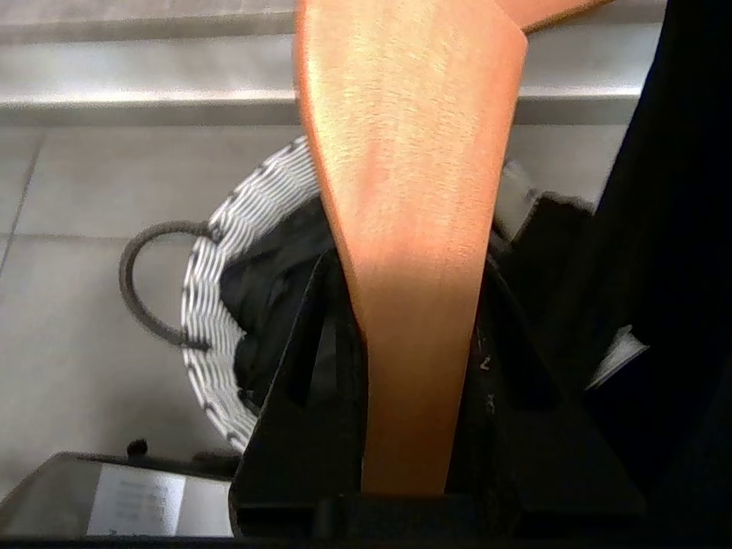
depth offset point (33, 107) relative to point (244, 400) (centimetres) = 44.5
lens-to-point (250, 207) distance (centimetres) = 52.9
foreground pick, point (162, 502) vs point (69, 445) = point (162, 502)
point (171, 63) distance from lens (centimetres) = 81.1
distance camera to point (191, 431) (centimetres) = 77.6
